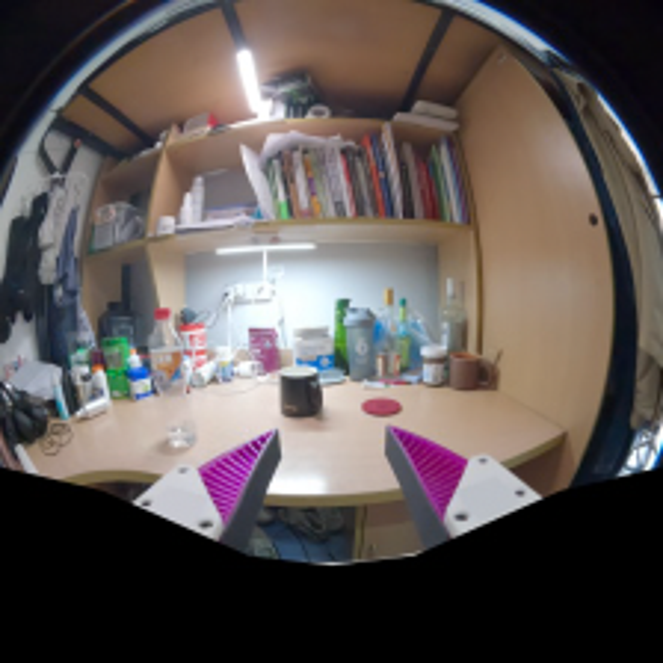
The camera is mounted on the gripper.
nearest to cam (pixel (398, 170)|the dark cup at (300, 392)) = the dark cup at (300, 392)
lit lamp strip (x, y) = (261, 247)
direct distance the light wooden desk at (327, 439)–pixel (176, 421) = 11.0 in
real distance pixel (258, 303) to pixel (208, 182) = 24.0 in
